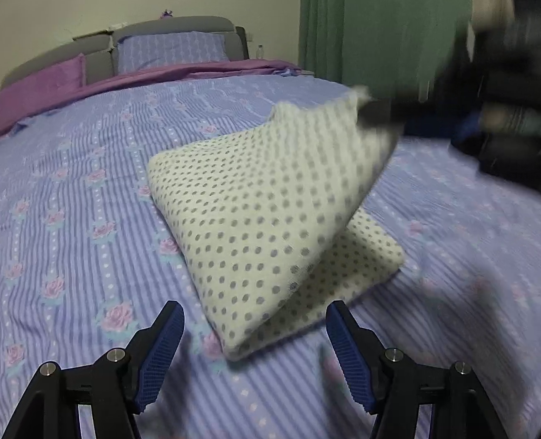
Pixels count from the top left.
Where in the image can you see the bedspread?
(49,227)
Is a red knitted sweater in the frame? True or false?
False.
